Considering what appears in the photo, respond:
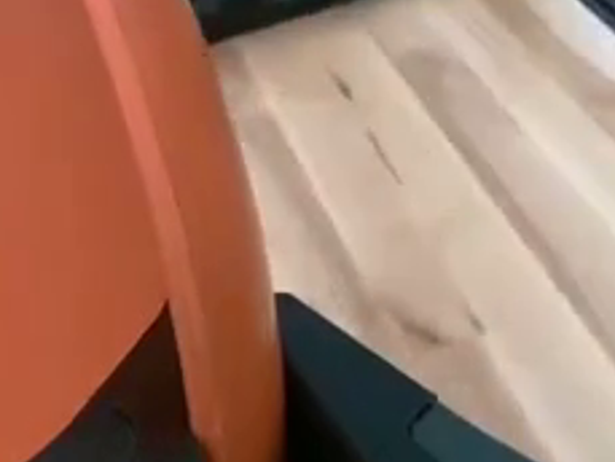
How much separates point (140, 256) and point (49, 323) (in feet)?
0.110

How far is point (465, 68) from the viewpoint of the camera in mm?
596

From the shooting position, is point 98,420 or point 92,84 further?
point 92,84

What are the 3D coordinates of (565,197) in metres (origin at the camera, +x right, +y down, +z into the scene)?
(0.141, -0.020, 0.515)

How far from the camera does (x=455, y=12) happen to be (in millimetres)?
639

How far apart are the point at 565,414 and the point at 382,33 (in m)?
0.309

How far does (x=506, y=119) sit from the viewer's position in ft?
1.839

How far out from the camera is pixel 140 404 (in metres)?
0.074

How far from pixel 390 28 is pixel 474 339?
26.7 centimetres

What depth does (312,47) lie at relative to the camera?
62.7cm

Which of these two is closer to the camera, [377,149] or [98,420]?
[98,420]

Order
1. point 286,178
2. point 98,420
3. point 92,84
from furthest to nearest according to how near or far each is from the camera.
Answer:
point 286,178 > point 92,84 > point 98,420

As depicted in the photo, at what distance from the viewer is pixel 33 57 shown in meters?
0.145

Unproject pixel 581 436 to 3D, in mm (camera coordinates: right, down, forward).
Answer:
(120, 92, 420)

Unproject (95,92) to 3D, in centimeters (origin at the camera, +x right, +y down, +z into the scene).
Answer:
(-3.4, -2.2, 13.3)

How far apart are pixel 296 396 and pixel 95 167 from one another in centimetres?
6.9

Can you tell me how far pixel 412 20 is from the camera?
638 millimetres

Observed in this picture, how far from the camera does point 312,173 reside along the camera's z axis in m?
0.541

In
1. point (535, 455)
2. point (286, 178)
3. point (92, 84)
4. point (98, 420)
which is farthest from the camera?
point (286, 178)

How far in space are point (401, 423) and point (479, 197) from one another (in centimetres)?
45.7

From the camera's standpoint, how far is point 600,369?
0.441 meters

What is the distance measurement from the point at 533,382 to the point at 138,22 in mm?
390

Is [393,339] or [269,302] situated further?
[393,339]
